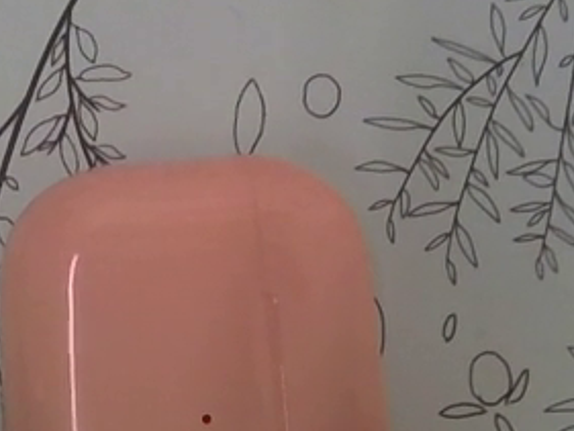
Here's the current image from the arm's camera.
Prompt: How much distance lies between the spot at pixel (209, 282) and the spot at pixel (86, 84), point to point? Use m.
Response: It comes to 0.037 m.

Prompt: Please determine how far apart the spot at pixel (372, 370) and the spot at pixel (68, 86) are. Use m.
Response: approx 0.055 m

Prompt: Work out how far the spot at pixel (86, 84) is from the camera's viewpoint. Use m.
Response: Maybe 0.109 m.

